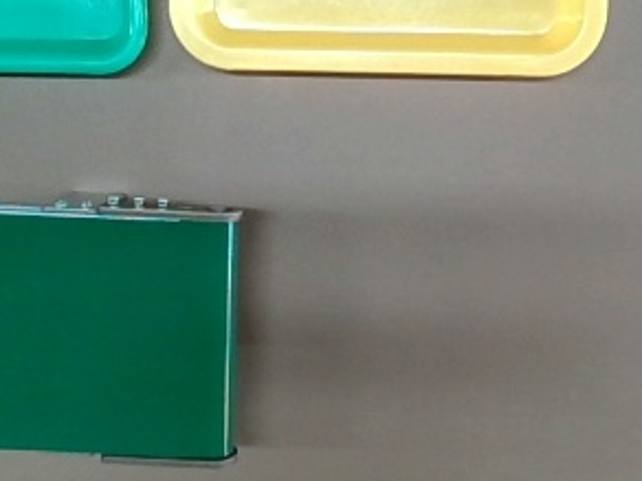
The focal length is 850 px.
Question: Please tell me the depth of the spot at [42, 143] as seen from the camera. Use a full sentence.
Answer: Looking through the camera, the spot at [42, 143] is about 56.1 centimeters away.

Question: Depth to the spot at [528, 69], please. Use a full sentence.
Answer: In this image, the depth of the spot at [528, 69] is roughly 51.4 centimeters.

Question: How far back from the lens is the spot at [1, 301]? Use a full sentence.
Answer: The scene depth at the spot at [1, 301] is 51.3 centimeters.

Question: Give an estimate of the distance between the spot at [528, 69] and the spot at [42, 143]. Use a full sentence.
Answer: Measured point to point, the spot at [528, 69] and the spot at [42, 143] are 31.4 centimeters apart.

Question: the spot at [506, 271] further than 30 centimeters from cam
Answer: Yes.

Question: Work out how far the spot at [506, 271] is from the spot at [458, 446]. Use a full sentence.
Answer: As the crow flies, the spot at [506, 271] to the spot at [458, 446] is 12.9 centimeters.

